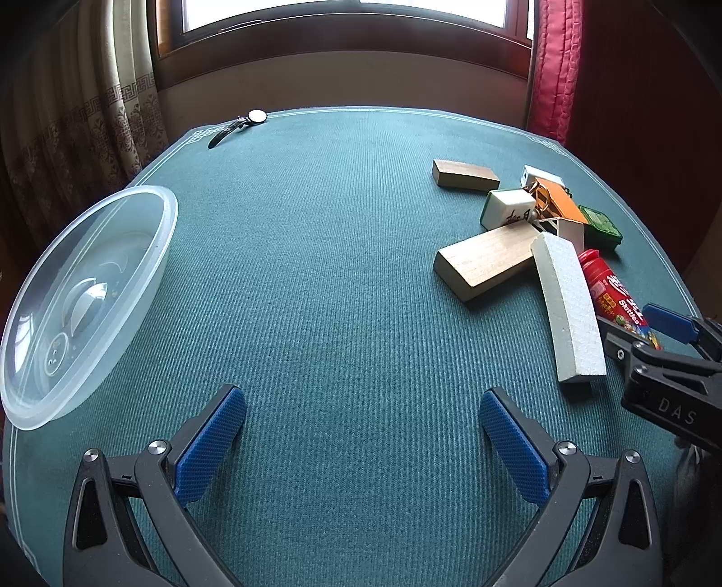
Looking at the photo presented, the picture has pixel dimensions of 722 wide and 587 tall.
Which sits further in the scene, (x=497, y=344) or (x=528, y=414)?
(x=497, y=344)

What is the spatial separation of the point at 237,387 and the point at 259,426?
19 mm

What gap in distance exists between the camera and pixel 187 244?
0.171m

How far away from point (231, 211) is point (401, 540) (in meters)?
0.234

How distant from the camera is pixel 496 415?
0.092m

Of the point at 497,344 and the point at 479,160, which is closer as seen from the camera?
the point at 497,344

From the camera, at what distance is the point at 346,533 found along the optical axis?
0.078 meters

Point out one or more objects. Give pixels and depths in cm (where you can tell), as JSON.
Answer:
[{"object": "clear plastic bowl", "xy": [86, 307]}, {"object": "wristwatch", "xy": [238, 124], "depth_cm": 31.6}]

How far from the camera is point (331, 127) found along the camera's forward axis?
1.033ft

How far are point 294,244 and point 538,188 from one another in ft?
0.635

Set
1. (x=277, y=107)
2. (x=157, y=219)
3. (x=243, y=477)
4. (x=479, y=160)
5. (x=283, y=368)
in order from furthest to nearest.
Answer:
1. (x=277, y=107)
2. (x=479, y=160)
3. (x=157, y=219)
4. (x=283, y=368)
5. (x=243, y=477)

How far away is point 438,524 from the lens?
79 mm

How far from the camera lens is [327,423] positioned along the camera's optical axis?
10.5 cm

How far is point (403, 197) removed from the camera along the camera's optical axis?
0.664 ft

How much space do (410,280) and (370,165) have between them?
0.148 meters

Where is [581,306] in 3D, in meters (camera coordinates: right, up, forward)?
(0.121, -0.001, 0.116)

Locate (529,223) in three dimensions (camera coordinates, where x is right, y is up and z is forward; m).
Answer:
(0.122, 0.059, 0.168)

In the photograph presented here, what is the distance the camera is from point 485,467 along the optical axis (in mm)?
92
